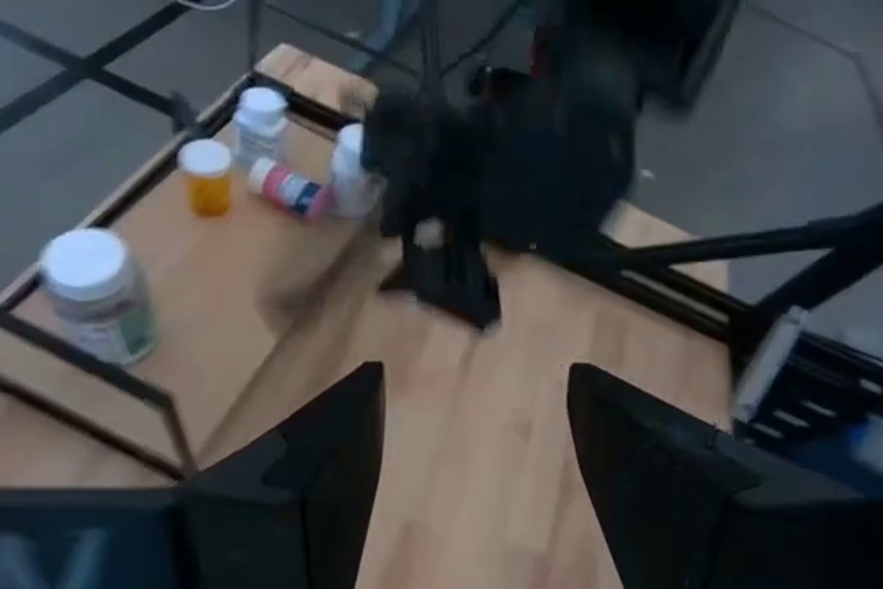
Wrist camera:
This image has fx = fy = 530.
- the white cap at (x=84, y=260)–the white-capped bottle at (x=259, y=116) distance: 254 mm
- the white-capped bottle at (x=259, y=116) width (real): 51 mm
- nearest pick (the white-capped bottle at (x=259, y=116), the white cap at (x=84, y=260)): The white cap
